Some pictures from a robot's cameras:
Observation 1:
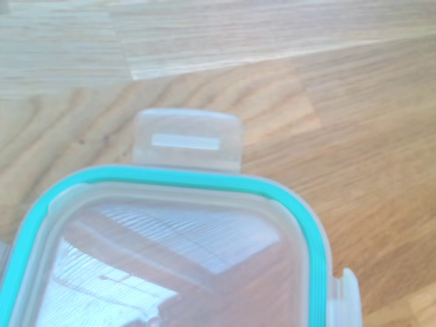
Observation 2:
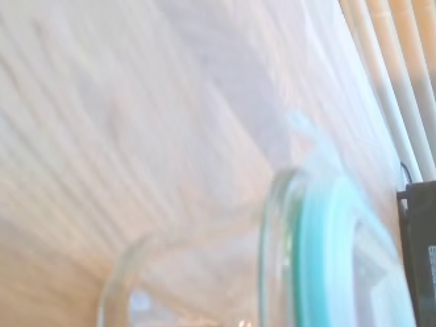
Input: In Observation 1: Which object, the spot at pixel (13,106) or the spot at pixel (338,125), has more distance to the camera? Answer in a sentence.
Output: Of the pair the spot at pixel (13,106) and the spot at pixel (338,125), the one farther out is the spot at pixel (338,125).
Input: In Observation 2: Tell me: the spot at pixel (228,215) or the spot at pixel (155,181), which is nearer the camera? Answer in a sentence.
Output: Between the spot at pixel (228,215) and the spot at pixel (155,181), the lens is nearest to the spot at pixel (155,181).
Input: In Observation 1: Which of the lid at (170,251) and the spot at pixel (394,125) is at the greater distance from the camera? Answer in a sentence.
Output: Looking at the lid at (170,251) and the spot at pixel (394,125), the one further back is the spot at pixel (394,125).
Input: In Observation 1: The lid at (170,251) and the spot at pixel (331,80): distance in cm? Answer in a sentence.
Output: Measured in 3D, the distance from the lid at (170,251) to the spot at pixel (331,80) is 15.3 cm.
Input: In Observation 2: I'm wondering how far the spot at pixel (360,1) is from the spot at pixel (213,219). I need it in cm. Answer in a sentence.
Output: Measured point to point, the spot at pixel (213,219) and the spot at pixel (360,1) are 53.1 cm apart.
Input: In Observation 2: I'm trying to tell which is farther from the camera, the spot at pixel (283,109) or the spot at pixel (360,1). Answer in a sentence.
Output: Of the spot at pixel (283,109) and the spot at pixel (360,1), the one with the larger depth is the spot at pixel (360,1).
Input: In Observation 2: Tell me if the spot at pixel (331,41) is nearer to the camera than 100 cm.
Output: yes
